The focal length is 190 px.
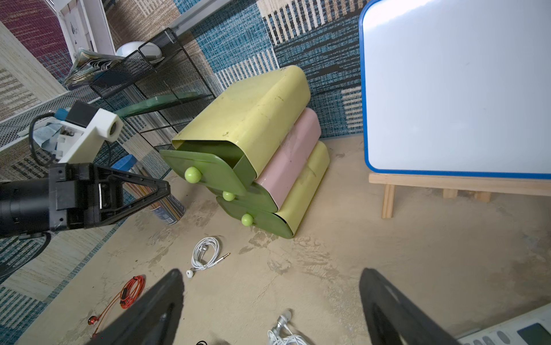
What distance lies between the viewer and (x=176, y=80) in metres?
0.667

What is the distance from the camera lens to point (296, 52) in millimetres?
481

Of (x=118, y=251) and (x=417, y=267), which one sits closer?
(x=417, y=267)

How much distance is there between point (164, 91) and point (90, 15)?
257mm

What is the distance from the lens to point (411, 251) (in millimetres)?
285

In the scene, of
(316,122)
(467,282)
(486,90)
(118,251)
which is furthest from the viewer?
(118,251)

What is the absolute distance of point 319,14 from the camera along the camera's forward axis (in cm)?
41.5

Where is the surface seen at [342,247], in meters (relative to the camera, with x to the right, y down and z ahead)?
(0.119, 0.121, 0.329)

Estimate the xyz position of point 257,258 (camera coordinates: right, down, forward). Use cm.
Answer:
(-2.9, 16.1, 38.1)

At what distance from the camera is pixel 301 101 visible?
0.338 meters

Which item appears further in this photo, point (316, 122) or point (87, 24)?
point (87, 24)

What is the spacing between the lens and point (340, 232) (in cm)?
34.9

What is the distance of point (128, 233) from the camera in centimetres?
65.1

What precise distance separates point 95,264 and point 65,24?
25.92 inches

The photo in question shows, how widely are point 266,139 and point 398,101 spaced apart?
0.183 meters

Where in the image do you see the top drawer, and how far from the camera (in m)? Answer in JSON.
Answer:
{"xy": [208, 172], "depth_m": 0.286}

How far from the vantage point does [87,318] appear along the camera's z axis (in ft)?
1.497

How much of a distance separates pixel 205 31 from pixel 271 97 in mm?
386
